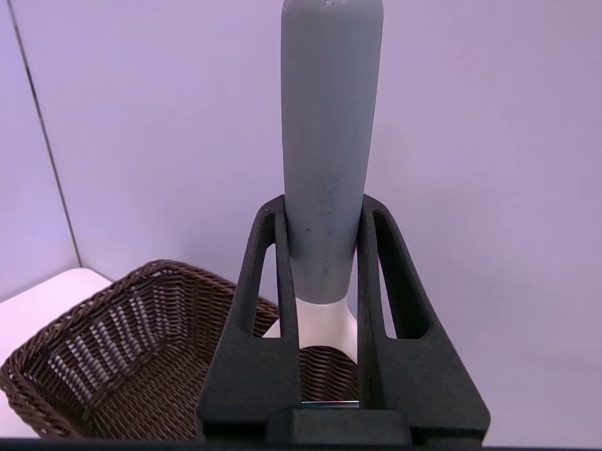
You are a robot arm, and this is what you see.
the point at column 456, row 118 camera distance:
27 cm
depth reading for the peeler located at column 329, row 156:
11 cm
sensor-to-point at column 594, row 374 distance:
27 cm
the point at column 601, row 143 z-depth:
23 cm
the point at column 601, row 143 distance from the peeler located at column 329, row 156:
20 cm
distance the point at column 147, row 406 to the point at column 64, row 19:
44 cm
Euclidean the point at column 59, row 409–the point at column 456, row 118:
42 cm
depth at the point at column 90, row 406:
41 cm
